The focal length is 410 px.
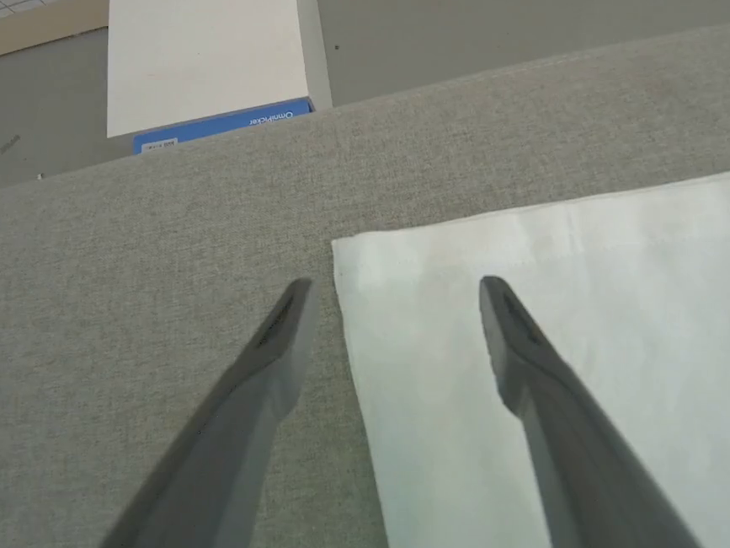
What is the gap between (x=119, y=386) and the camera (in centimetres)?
17.1

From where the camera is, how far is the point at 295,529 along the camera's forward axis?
0.489 ft

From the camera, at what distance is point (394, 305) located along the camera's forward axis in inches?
6.28

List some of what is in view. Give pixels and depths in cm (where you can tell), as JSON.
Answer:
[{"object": "blue label", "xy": [227, 126]}, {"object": "white cloth", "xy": [669, 351], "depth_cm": 14.1}]

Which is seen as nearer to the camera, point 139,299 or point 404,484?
point 404,484

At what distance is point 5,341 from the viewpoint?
0.611ft

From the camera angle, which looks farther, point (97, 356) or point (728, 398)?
point (97, 356)

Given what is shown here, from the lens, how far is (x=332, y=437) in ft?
0.50

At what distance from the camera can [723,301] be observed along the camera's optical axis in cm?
14.1

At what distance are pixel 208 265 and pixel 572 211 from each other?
0.489 feet

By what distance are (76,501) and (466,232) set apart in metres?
0.19

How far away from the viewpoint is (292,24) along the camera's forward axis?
1.460ft

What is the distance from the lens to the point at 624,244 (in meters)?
0.15

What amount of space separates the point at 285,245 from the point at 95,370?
0.308 ft

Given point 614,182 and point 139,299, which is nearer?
point 614,182

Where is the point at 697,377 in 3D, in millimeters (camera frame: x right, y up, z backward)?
(115, -36, -138)

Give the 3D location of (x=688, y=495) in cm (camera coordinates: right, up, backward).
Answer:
(10.7, -7.3, -13.1)
